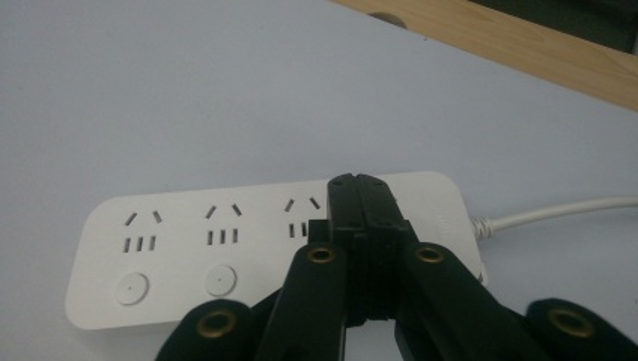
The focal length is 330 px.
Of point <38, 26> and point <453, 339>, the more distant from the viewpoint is point <38, 26>.
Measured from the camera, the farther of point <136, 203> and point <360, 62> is point <360, 62>.
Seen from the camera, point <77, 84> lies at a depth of 0.255 meters.
